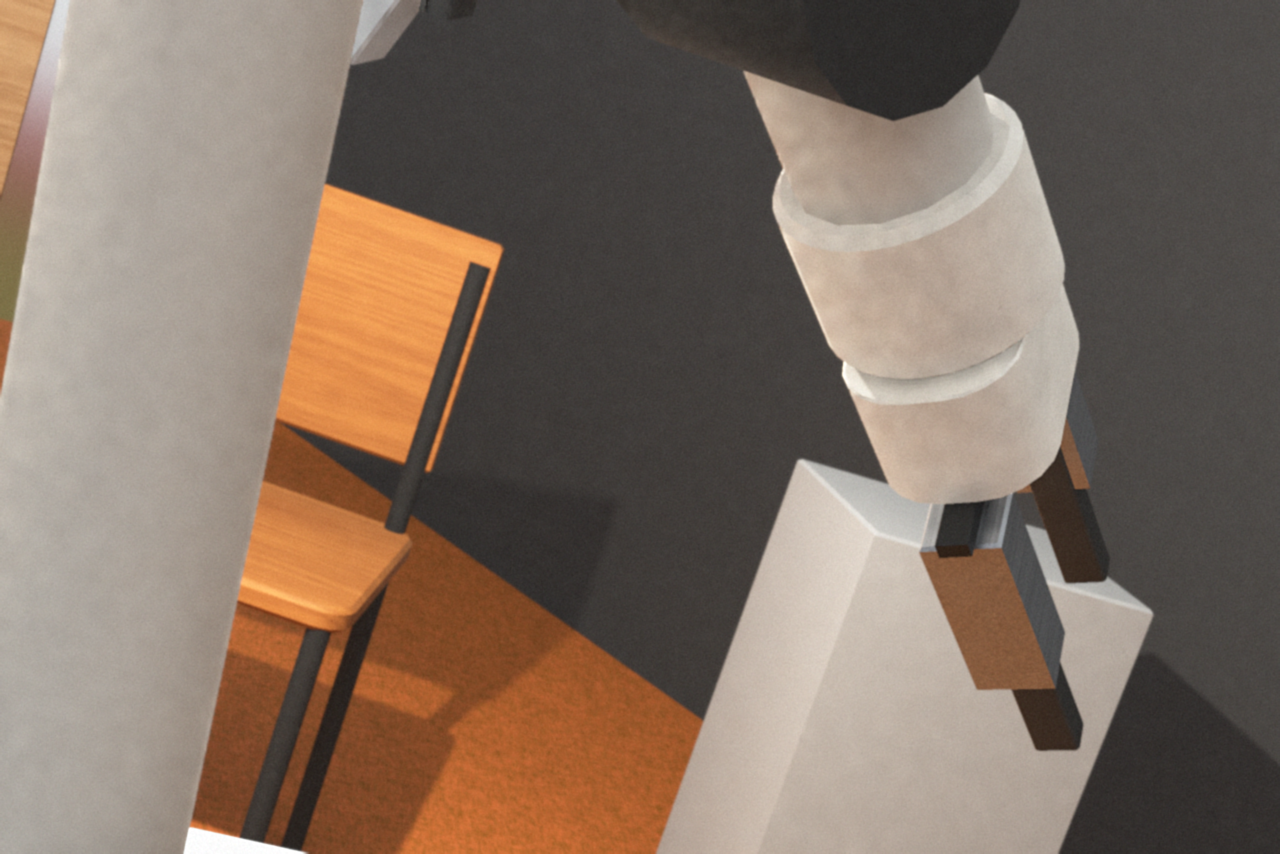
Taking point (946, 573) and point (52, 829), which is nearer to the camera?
point (52, 829)

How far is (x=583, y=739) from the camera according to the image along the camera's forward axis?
3474 mm

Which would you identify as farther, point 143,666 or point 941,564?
point 941,564

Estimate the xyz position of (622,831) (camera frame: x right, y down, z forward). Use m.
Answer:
(-0.027, 0.625, 3.130)

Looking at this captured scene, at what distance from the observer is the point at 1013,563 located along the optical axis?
1.907ft

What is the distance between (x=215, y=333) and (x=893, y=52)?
179 mm

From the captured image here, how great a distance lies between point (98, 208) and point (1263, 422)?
9.283 ft

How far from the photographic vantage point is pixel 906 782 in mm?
2374

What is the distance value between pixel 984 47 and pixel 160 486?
23.0 centimetres

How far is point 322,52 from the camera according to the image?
403mm

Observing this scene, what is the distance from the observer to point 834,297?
0.55 metres

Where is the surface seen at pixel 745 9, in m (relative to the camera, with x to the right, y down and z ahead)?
(0.025, -0.099, 0.482)

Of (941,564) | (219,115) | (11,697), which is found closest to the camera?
(219,115)

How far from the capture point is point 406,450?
257.9cm

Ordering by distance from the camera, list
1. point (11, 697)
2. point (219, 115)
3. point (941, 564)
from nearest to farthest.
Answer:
point (219, 115) → point (11, 697) → point (941, 564)

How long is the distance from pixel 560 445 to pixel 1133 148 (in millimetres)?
1414

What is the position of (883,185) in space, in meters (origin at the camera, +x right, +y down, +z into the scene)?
(0.063, -0.062, 0.524)

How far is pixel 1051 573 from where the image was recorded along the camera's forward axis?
2.40 meters

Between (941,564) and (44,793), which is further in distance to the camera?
(941,564)

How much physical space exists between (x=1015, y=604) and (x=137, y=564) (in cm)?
27.3

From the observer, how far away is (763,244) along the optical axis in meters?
3.83

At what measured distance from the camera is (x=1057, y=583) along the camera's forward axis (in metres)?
2.35

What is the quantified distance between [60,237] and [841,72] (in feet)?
0.60
